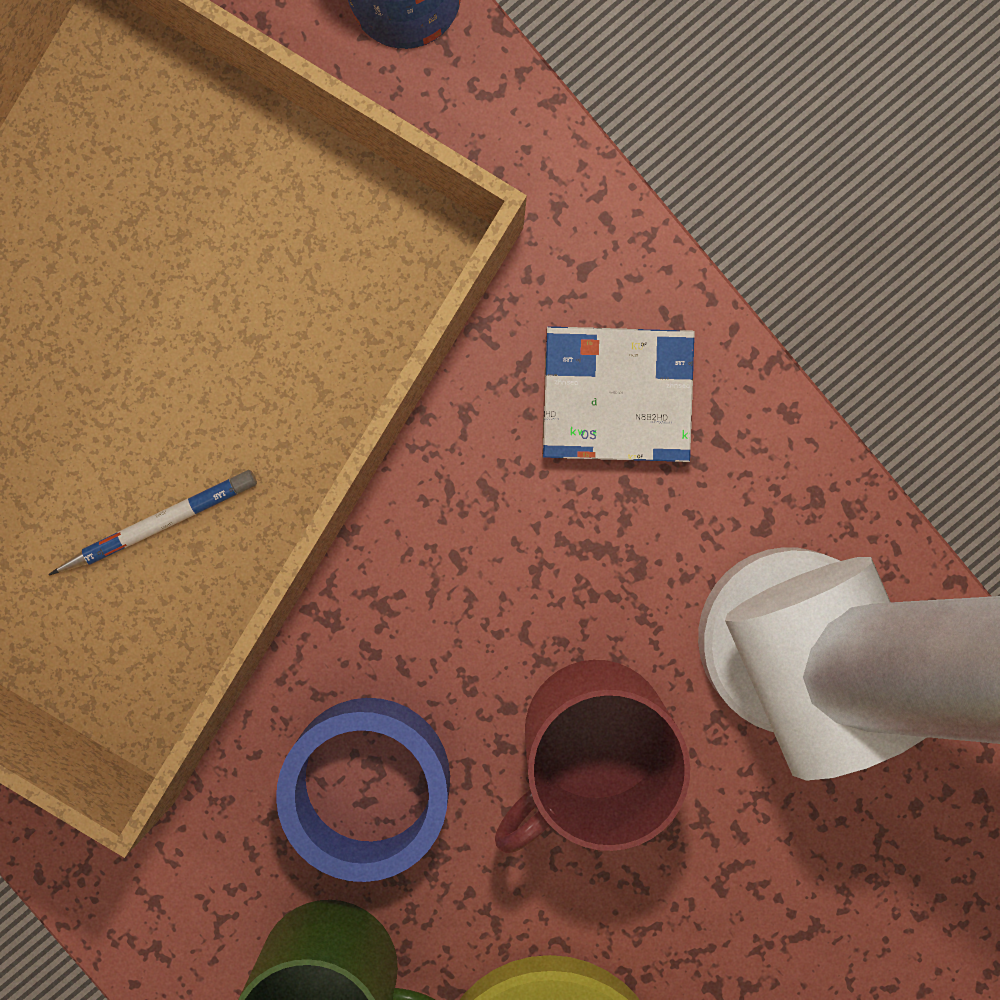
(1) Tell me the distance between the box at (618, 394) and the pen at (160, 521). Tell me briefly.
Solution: Around 27.7 cm.
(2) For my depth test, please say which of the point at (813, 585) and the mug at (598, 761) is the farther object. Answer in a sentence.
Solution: It would be the mug at (598, 761).
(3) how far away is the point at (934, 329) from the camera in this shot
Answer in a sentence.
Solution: I'd say 155.5 cm.
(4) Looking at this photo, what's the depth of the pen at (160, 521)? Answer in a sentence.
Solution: It's 89.1 cm away.
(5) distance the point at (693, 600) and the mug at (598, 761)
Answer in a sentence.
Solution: It's about 11.1 cm.
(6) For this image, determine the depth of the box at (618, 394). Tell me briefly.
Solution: About 87.5 cm.
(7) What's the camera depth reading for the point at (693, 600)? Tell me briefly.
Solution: Roughly 90.6 cm from the viewpoint.
